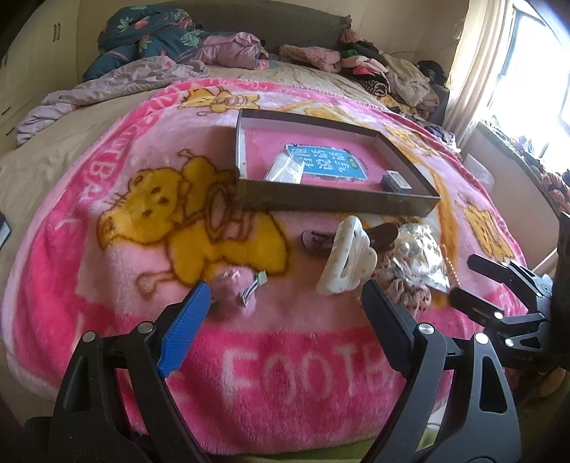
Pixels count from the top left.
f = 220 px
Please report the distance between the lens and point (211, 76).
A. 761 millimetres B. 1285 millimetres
A.
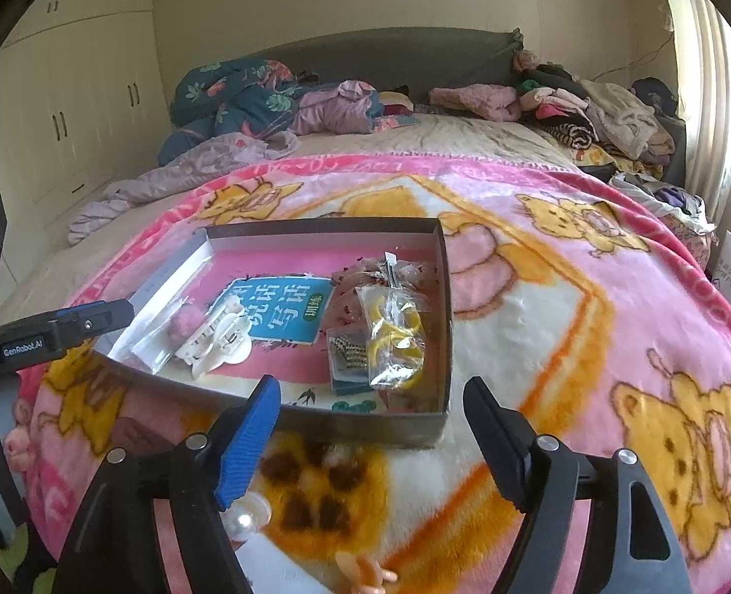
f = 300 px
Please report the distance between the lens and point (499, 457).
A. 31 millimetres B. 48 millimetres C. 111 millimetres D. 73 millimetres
D.
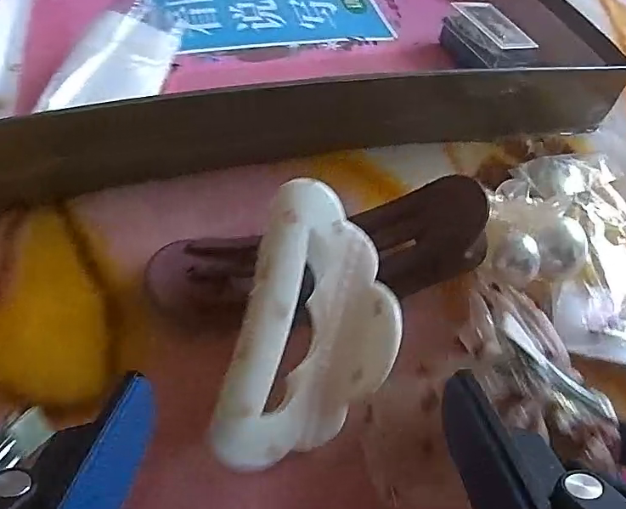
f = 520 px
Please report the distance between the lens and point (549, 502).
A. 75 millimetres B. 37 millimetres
A.
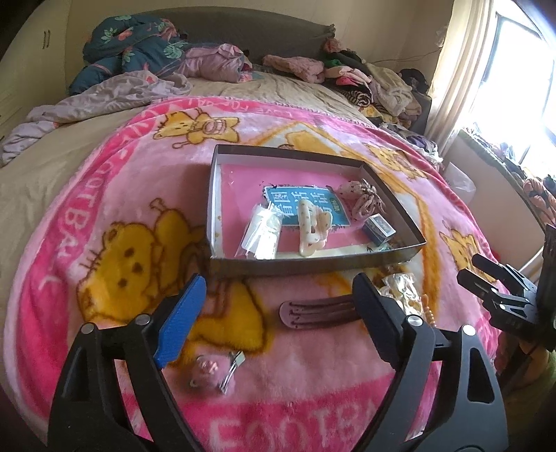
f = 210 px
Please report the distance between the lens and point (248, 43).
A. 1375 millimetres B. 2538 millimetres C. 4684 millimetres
A.
